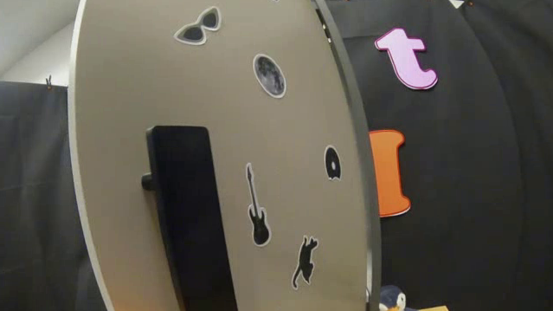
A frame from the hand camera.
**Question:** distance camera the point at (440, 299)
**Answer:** The depth is 82cm.

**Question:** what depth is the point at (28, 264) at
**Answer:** The point at (28, 264) sits about 84cm away.

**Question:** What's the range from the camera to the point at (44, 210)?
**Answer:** Its depth is about 100cm.

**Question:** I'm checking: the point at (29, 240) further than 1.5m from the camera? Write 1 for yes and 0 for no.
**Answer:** 0

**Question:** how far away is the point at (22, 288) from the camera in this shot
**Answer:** It's 76cm away.

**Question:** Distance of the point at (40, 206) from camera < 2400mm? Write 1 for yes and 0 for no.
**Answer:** 1

